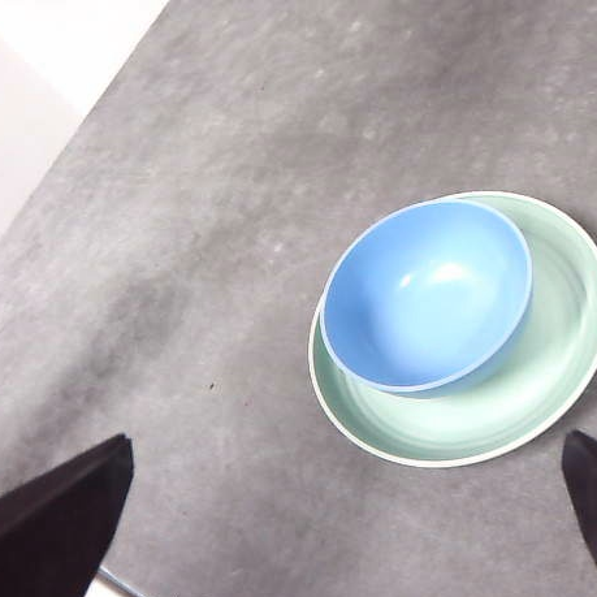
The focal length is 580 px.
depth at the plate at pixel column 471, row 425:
358 millimetres
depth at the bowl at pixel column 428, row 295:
419 millimetres
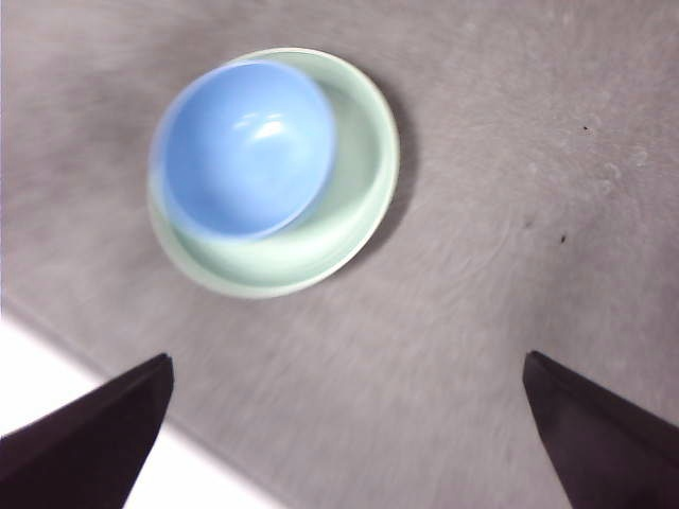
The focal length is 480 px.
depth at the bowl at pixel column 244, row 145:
383 millimetres
